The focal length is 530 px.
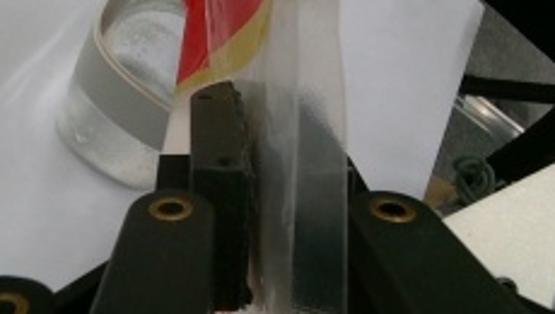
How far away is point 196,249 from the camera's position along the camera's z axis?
68 mm

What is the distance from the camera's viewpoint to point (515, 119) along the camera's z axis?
5.047ft

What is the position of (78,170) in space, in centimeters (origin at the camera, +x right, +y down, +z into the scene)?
(-10.7, 0.8, 27.1)

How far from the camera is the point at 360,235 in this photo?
0.075 meters

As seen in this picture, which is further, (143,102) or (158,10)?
(158,10)

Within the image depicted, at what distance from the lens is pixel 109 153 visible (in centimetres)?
24.9

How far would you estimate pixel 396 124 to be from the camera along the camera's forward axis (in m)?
0.398

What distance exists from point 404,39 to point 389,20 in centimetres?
1.9

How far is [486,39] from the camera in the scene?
5.110 feet

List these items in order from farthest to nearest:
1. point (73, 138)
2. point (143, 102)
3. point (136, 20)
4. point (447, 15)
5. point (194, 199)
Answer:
point (447, 15) > point (73, 138) > point (136, 20) > point (143, 102) > point (194, 199)

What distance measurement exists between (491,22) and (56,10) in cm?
147.9

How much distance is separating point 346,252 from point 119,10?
0.564 ft

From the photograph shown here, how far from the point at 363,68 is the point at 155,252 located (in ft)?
1.141

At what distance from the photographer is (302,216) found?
0.249 ft

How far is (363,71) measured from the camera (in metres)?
0.396

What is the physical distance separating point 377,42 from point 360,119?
7.2 centimetres

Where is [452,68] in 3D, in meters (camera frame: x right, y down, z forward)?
(0.139, -0.072, 0.446)

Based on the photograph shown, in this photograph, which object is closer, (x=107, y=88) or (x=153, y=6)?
(x=107, y=88)

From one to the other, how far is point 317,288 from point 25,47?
261 mm

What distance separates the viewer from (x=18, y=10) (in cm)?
27.9

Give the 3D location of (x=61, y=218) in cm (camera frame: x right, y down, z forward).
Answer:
(-11.1, 3.2, 25.9)

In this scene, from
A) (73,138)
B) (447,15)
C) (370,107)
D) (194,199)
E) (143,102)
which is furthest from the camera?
(447,15)

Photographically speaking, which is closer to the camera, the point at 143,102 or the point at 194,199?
the point at 194,199
